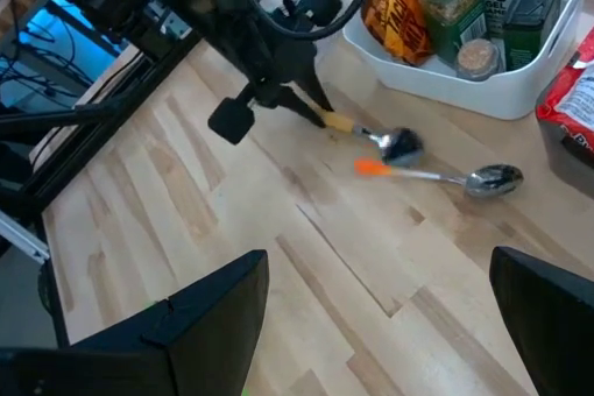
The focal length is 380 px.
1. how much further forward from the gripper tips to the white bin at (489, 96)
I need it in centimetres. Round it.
24 cm forward.
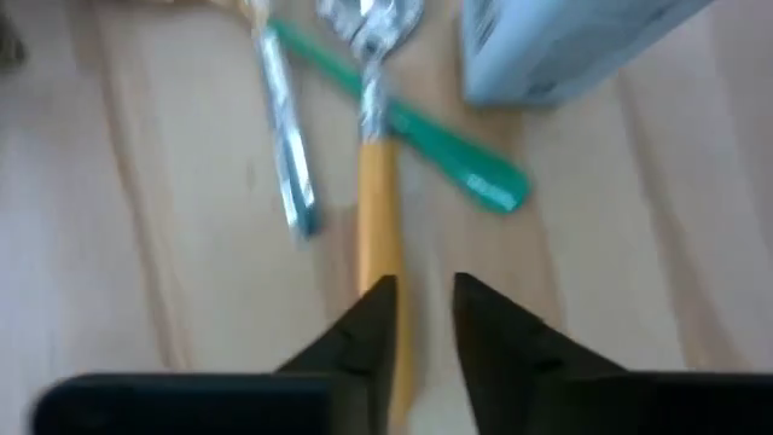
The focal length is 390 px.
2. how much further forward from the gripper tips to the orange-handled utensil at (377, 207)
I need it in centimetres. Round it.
3 cm forward.
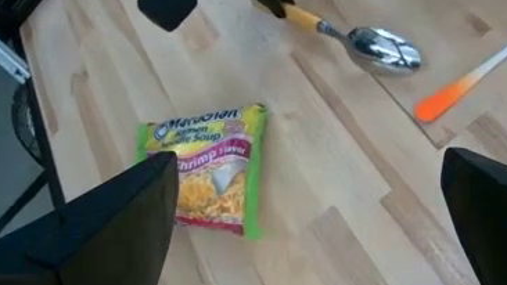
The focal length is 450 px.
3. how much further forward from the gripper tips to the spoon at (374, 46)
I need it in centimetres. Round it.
24 cm forward.
